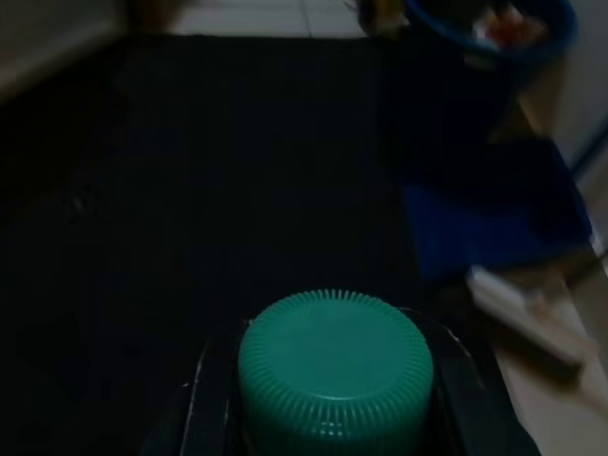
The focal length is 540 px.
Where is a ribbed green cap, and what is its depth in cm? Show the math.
Pixel: (335, 367)
Endpoints: (243, 394), (430, 394)
Apparent size = 430 - 243 = 187 px
True size ≈ 2.5 cm
Depth = focal length * true size / apparent size = 540 * 2.5 / 187 = 7.2 cm
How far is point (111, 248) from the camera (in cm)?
89.1
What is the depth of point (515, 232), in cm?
95.6
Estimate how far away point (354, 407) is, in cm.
6.8
